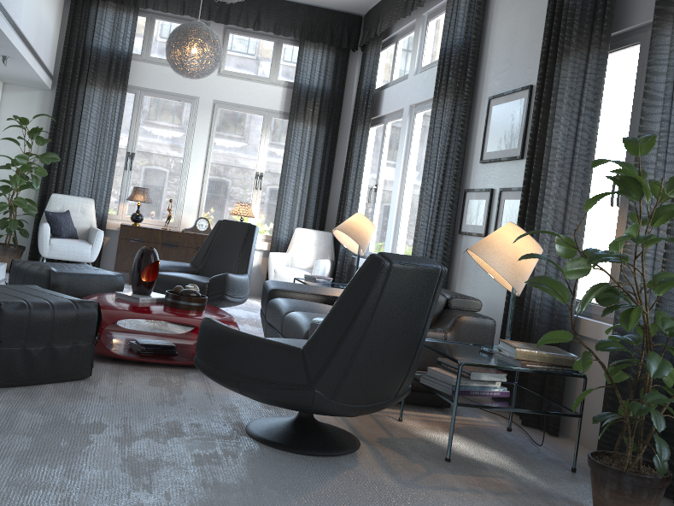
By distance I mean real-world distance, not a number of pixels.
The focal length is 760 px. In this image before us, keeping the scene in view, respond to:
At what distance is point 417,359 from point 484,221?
227cm

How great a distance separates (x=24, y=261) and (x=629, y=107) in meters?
3.79

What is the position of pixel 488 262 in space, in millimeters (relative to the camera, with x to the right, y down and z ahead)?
(682, 42, 3466)

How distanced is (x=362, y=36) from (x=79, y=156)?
3.32m

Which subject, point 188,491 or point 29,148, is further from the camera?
point 29,148

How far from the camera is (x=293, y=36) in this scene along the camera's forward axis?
8.19 meters

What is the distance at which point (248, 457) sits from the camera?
280 cm

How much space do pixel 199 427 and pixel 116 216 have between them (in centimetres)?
539

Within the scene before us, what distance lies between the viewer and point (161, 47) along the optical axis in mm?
8043

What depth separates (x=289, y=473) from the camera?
107 inches

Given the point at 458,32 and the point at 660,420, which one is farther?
the point at 458,32

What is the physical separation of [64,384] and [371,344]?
1.54 m

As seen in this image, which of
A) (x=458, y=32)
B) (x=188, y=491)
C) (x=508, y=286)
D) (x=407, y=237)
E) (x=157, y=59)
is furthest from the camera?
(x=157, y=59)

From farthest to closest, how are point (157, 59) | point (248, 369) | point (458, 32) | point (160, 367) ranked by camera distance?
point (157, 59) > point (458, 32) > point (160, 367) > point (248, 369)

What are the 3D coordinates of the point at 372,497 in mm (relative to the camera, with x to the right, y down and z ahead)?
(115, 815, 2605)

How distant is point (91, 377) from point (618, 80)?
3.06m

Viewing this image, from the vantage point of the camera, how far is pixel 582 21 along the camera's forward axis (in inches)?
158

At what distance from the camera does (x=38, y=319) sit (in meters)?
3.30

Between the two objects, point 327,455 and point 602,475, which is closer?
point 602,475

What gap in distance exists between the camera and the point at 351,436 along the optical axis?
3.22m

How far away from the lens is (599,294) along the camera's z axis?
8.94 ft

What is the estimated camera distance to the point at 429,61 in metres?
6.72

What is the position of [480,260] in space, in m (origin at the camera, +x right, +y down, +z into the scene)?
(0.70, 0.03, 3.75)
